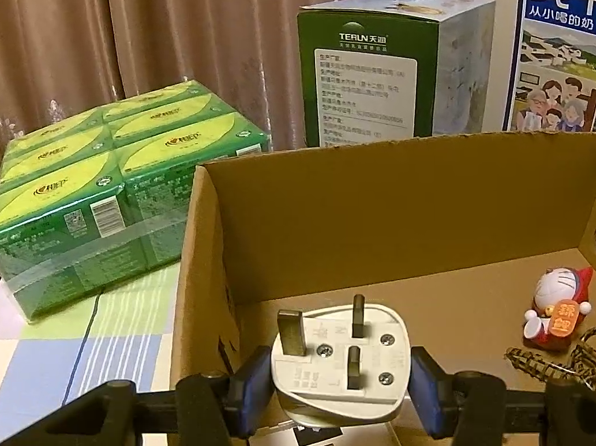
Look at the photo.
- For someone opposite the camera, to bring the white three-pin plug closer to the woven keychain, should I say move it to your right or left?
- left
- Tap the white three-pin plug on its left side, camera view. Does the white three-pin plug end up closer or farther, relative to the woven keychain?
- closer
- Could the gripper sweep through the whole left half of the photo and hit the part of the open cardboard box at (x=400, y=195)?
- no
- Suppose a leash fixed at the camera lets a toy go as far as the white three-pin plug at most. Could the toy get to the woven keychain?
- no
- Does `assert z(the woven keychain) >= z(the white three-pin plug)` pass, with z the distance along the camera's optical axis?
- yes
